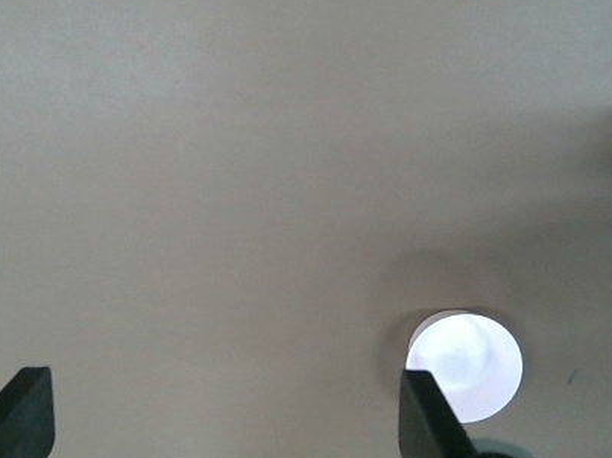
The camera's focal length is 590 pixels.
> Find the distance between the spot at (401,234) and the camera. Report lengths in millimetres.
632 mm
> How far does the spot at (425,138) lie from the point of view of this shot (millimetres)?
611 mm
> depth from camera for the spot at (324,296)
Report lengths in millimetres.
645 mm
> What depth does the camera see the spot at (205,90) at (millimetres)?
594 mm
